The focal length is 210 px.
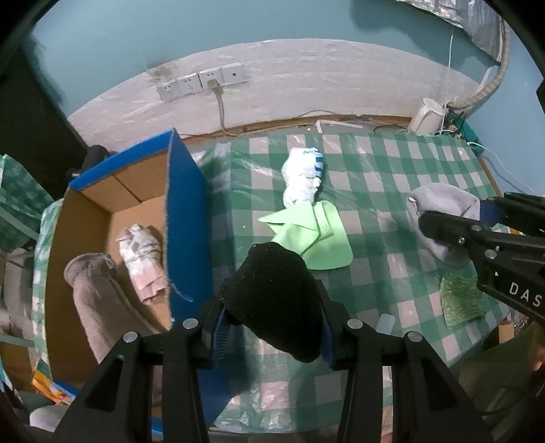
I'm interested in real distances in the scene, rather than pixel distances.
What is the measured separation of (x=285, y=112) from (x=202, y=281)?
2.710ft

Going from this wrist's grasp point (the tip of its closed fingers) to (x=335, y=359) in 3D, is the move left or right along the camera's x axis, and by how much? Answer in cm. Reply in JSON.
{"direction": "right", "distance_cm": 2.4}

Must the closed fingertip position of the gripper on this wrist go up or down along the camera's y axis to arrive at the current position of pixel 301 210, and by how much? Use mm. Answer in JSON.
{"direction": "up", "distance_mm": 57}

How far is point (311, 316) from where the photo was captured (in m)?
0.09

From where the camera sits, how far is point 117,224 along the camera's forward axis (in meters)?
0.30

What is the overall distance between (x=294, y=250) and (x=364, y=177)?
17.8 centimetres

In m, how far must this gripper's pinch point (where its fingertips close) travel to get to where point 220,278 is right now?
0.13

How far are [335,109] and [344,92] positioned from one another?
9.6 centimetres

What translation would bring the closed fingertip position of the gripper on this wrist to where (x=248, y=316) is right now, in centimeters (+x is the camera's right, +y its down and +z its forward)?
(-1.0, 0.3, -4.5)

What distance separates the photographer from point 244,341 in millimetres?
201

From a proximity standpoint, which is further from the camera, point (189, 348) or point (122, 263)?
point (122, 263)

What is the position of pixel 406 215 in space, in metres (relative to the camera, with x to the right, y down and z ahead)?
(0.212, -0.023, 0.277)

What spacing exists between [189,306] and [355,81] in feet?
3.07

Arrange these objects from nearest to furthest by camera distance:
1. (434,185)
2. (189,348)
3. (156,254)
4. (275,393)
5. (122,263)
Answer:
(189,348) < (434,185) < (275,393) < (156,254) < (122,263)

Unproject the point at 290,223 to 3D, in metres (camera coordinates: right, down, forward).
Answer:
(0.020, -0.006, 0.225)

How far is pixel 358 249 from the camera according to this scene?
25.9 centimetres

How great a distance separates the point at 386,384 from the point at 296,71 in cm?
89.3

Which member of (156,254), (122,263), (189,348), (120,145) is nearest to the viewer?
(189,348)

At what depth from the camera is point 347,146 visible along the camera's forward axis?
310 mm

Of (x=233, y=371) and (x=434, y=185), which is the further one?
(x=233, y=371)

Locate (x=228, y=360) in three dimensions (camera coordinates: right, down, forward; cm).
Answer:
(-4.7, 14.4, 19.6)

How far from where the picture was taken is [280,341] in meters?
0.09

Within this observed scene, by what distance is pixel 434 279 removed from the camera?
0.23 m

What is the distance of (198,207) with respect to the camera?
0.25 meters

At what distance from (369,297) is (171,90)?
0.87 meters

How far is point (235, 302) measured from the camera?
0.284ft
